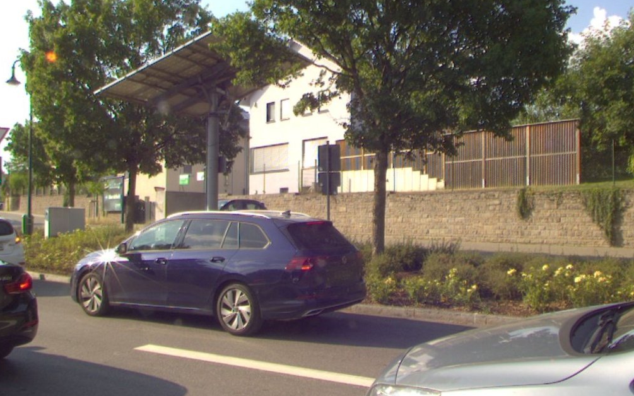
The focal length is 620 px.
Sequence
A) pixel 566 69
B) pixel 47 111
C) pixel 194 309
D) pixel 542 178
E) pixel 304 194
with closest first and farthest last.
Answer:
1. pixel 194 309
2. pixel 566 69
3. pixel 47 111
4. pixel 542 178
5. pixel 304 194

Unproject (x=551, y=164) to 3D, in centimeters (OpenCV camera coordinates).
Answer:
(944, -128, 2526)

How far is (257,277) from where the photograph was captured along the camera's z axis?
7212mm

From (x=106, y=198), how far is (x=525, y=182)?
35992mm

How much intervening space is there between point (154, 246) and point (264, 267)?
2160 millimetres

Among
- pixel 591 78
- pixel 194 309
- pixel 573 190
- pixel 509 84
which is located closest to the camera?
pixel 194 309

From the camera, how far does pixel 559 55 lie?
32.3ft

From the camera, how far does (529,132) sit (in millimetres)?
25964

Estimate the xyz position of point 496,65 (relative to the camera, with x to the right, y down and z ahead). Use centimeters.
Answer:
(265, -188, 926)

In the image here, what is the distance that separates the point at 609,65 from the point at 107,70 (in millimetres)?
15785

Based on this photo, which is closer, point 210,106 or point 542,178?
point 210,106

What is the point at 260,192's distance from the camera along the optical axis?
143 ft

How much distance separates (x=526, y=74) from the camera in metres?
9.23

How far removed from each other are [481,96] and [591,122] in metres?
14.4

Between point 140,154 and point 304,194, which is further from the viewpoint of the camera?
point 304,194

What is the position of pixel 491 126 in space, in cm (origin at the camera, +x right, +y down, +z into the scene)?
(302, -119, 1081)

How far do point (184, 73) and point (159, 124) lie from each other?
11.7ft

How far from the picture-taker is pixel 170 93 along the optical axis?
15172mm

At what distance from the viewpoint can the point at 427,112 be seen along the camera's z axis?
32.6 ft

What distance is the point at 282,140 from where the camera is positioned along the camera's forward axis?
1645 inches

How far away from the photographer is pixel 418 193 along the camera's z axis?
2766 cm

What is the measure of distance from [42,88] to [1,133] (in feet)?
32.5

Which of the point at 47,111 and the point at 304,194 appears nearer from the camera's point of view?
the point at 47,111
